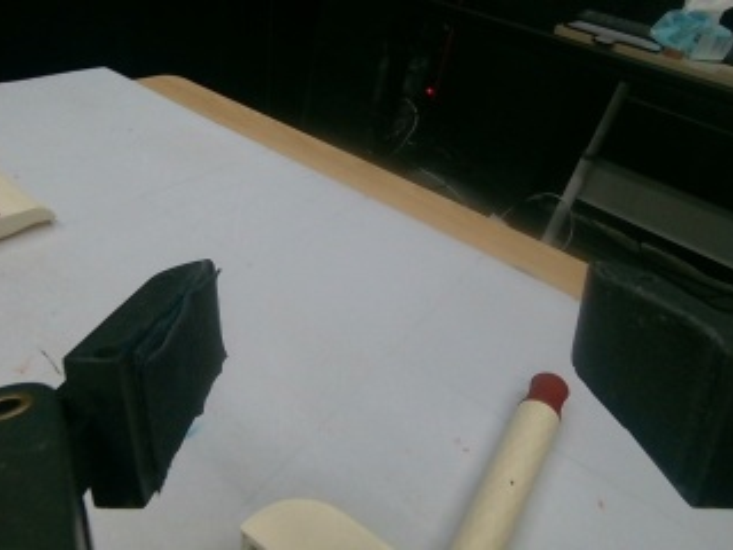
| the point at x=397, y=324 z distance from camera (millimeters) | 330 |
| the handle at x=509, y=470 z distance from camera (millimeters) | 229 |
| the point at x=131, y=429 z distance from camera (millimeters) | 65 |
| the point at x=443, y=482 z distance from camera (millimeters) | 245 |
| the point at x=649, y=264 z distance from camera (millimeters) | 1804 |
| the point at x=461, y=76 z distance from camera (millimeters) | 1865 |
